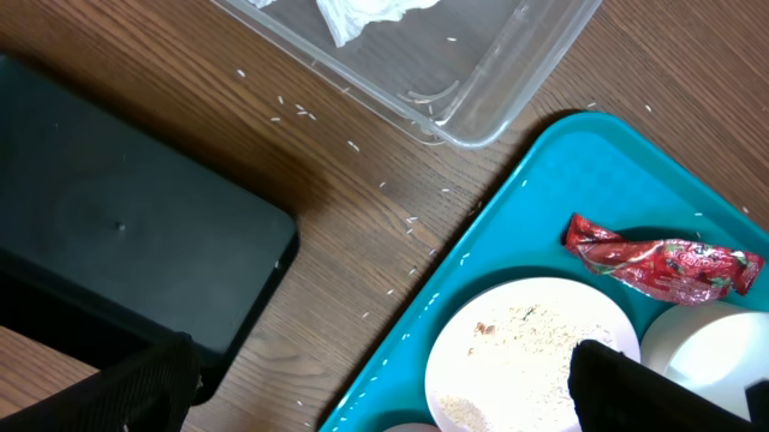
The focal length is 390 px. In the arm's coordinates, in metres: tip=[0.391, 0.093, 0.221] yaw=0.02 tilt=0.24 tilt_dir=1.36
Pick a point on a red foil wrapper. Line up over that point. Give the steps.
Red foil wrapper: at (685, 271)
Going straight down, the gripper lands at: (369, 196)
Error right in the picture ≈ 0.244 m
Error up in the picture ≈ -0.052 m
Picture right, in the arm's axes = (cos(yaw), sin(yaw)) = (cos(0.02), sin(0.02)) = (1.000, 0.020)
Picture up, in the arm's axes = (-sin(yaw), cos(yaw)) = (-0.020, 1.000)
Move = error right × picture right + error up × picture up = 0.244 × (1.000, 0.020) + (-0.052) × (-0.020, 1.000) = (0.245, -0.047) m
Target = tip + move = (0.391, 0.093) + (0.245, -0.047) = (0.636, 0.046) m
Distance to move = √(0.245² + (-0.047)²) = 0.249 m
Already lined up (within 0.02 m)? 0.249 ≥ 0.02, so no
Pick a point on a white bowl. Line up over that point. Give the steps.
White bowl: at (541, 289)
Going straight down, the gripper lands at: (369, 196)
Error right in the picture ≈ 0.142 m
Error up in the picture ≈ -0.076 m
Picture right, in the arm's axes = (cos(yaw), sin(yaw)) = (cos(0.02), sin(0.02)) = (1.000, 0.020)
Picture up, in the arm's axes = (-sin(yaw), cos(yaw)) = (-0.020, 1.000)
Move = error right × picture right + error up × picture up = 0.142 × (1.000, 0.020) + (-0.076) × (-0.020, 1.000) = (0.144, -0.073) m
Target = tip + move = (0.391, 0.093) + (0.144, -0.073) = (0.535, 0.020) m
Distance to move = √(0.144² + (-0.073)²) = 0.161 m
Already lined up (within 0.02 m)? 0.161 ≥ 0.02, so no
